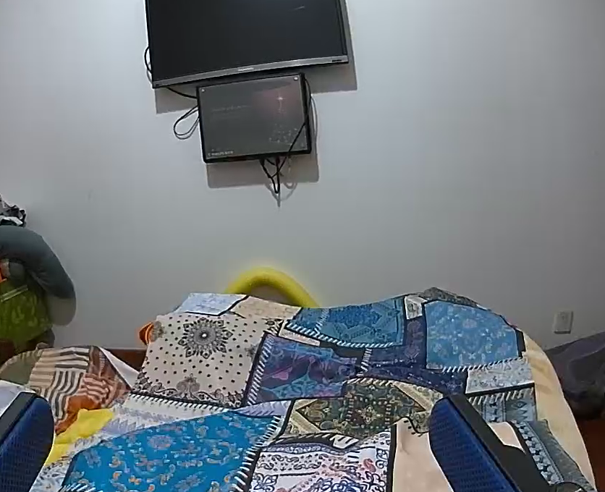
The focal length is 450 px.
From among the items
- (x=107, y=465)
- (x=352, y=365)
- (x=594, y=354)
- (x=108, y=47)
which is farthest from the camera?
(x=108, y=47)

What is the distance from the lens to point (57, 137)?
1686 mm

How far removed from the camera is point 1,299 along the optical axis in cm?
146.6

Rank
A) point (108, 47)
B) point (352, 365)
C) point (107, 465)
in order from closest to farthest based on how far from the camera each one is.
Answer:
point (107, 465), point (352, 365), point (108, 47)

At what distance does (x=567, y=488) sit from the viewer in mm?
71

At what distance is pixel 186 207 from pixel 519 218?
129.8 cm

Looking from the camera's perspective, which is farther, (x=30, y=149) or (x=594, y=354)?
(x=30, y=149)

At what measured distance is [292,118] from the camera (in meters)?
1.524

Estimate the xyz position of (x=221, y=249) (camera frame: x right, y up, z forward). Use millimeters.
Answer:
(-312, -12, 1718)

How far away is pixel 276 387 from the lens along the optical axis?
31.54 inches

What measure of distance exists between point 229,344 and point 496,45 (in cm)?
145.2

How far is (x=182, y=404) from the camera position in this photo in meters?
0.738

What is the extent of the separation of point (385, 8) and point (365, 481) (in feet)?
5.184

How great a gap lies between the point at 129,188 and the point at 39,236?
440mm

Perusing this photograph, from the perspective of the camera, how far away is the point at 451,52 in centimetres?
149.5

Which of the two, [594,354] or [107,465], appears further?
[594,354]

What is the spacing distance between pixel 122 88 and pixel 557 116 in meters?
1.727

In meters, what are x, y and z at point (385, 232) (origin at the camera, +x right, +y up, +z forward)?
(0.309, 0.051, 1.648)

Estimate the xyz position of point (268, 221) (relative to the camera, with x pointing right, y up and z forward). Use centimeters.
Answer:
(-12.9, 9.1, 168.2)

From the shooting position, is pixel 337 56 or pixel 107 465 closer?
pixel 107 465

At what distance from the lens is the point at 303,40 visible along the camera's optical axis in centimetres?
147.2

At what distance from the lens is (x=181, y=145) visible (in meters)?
1.652

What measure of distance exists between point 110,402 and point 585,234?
5.952 feet
